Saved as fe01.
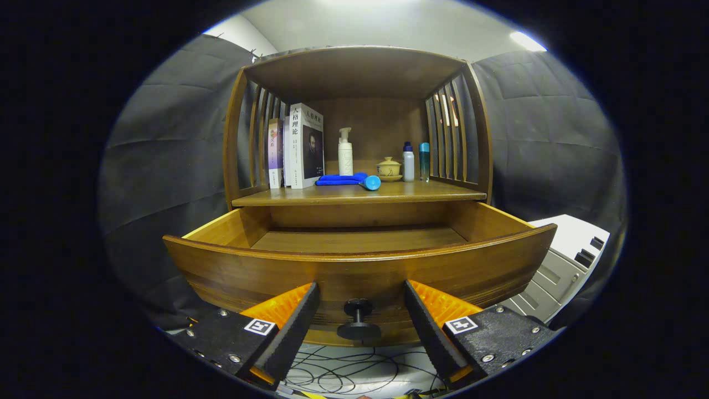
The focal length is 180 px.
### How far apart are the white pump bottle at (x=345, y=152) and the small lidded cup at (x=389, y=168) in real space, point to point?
I get 14.4 centimeters.

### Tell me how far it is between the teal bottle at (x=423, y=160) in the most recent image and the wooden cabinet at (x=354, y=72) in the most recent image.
Best guess: 38.1 centimeters.

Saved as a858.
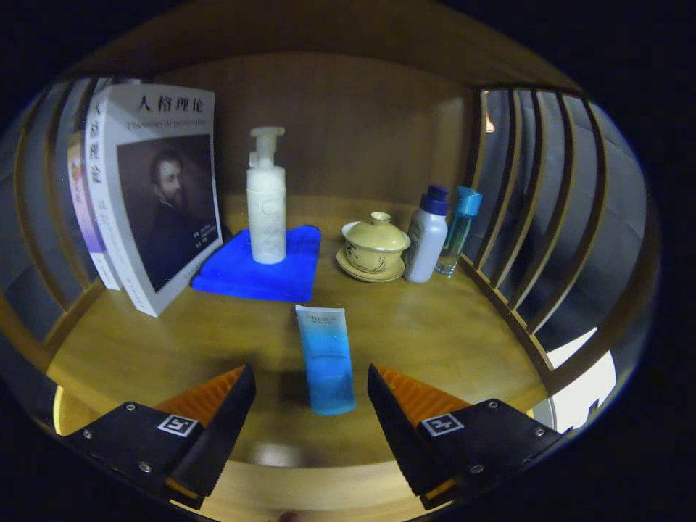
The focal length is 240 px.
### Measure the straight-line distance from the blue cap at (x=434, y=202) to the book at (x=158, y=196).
It comes to 28.5 centimeters.

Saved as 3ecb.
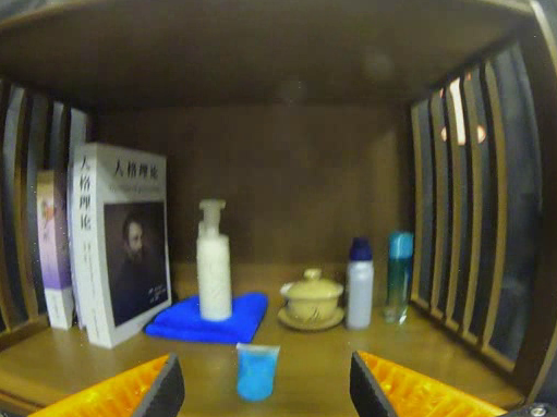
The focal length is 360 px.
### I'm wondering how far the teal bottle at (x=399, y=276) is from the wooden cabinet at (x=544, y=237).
Around 24.8 centimeters, point to point.

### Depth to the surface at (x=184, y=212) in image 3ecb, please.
55.8 centimeters from the camera.

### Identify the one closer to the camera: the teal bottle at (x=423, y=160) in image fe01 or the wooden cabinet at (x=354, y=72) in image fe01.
The wooden cabinet, by the look of it.

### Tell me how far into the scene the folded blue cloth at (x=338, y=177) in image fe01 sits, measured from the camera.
About 50.7 centimeters.

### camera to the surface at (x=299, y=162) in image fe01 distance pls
Maybe 43.4 centimeters.

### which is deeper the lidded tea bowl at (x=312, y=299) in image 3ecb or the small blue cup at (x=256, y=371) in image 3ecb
The lidded tea bowl is further.

